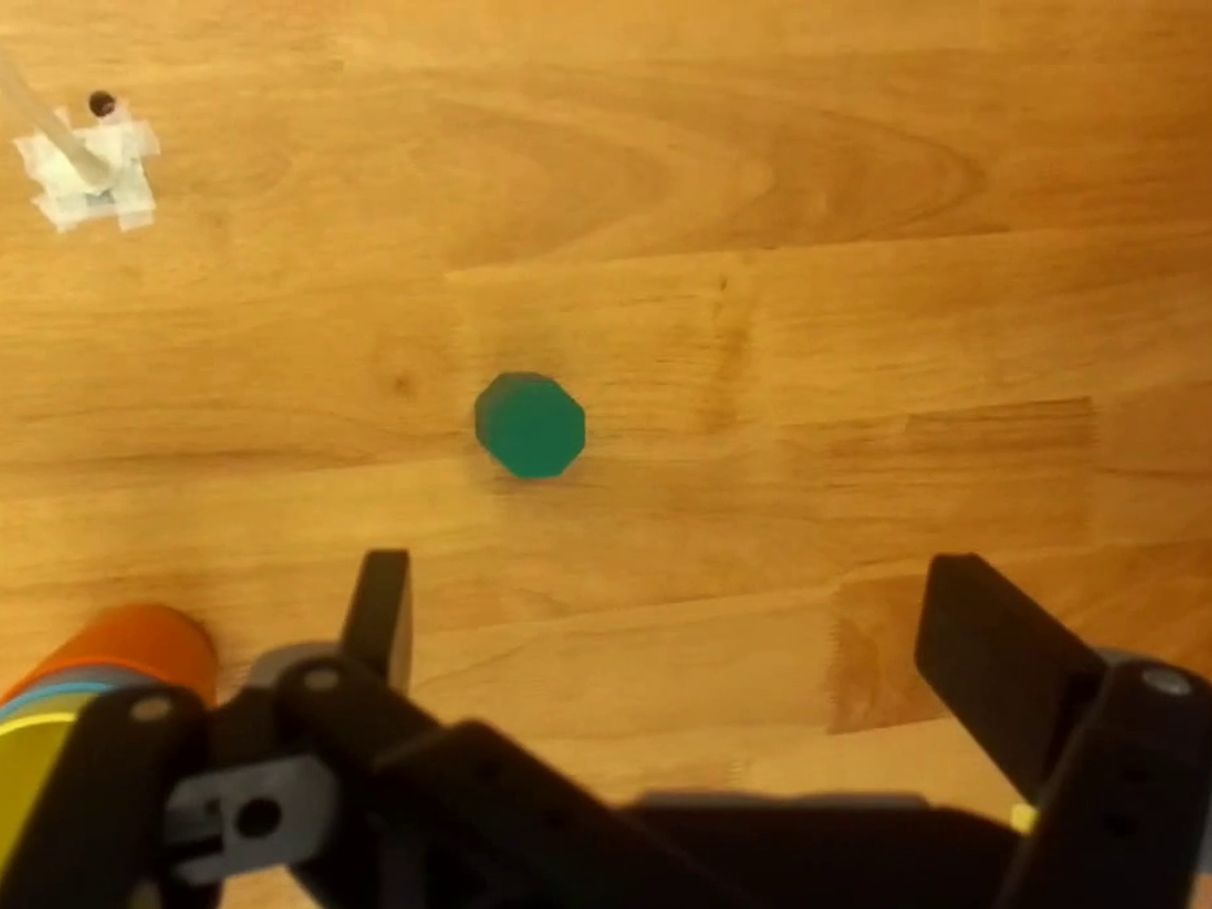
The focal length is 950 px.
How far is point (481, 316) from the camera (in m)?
0.388
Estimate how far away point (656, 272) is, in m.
0.396
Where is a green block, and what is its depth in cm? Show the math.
Position in the image: (532, 427)
Edges: (488, 386), (571, 463)
Apparent span = sqrt((571 - 488)^2 + (463 - 386)^2) = 113 px
Real span ≈ 4.5 cm
Depth = focal length * real span / apparent span = 950 * 4.5 / 113 = 37.8 cm
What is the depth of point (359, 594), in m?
0.140
